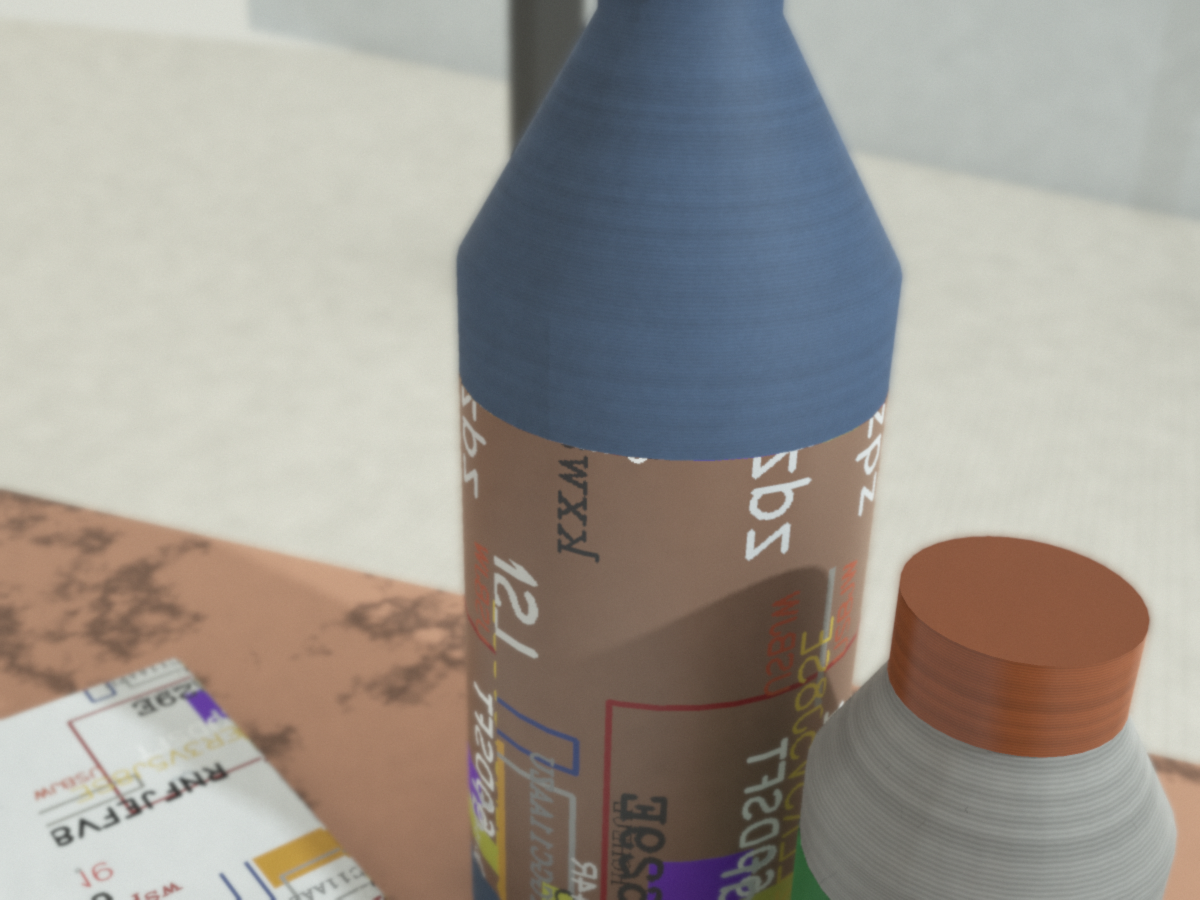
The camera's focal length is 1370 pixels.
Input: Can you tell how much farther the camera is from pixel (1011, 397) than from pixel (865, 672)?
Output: 2.3 ft
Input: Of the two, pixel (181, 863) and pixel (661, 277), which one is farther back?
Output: pixel (181, 863)
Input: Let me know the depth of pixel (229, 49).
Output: 16.2 ft
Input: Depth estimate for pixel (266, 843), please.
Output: 0.8 ft
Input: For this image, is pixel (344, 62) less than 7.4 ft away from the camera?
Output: no
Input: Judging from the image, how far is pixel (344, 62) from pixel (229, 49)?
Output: 1.6 ft
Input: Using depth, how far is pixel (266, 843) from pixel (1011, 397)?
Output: 7.2 ft
